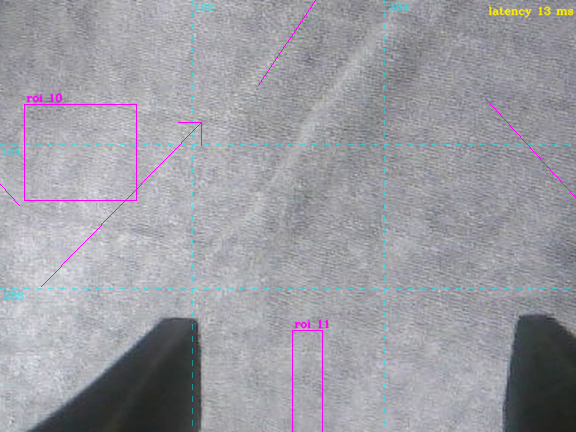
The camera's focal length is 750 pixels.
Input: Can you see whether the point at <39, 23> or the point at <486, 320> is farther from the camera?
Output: The point at <39, 23> is farther.
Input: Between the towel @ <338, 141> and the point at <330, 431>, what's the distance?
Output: I'd say 12.0 centimetres.
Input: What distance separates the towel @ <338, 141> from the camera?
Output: The camera is 31.2 centimetres from the towel @ <338, 141>.
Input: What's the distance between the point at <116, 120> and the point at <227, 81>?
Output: They're about 5.6 centimetres apart.
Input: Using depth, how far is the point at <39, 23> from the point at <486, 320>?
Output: About 24.1 centimetres apart.
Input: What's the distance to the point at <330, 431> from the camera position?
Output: The depth is 31.7 centimetres.
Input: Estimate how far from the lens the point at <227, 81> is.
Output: Its depth is about 32.7 centimetres.
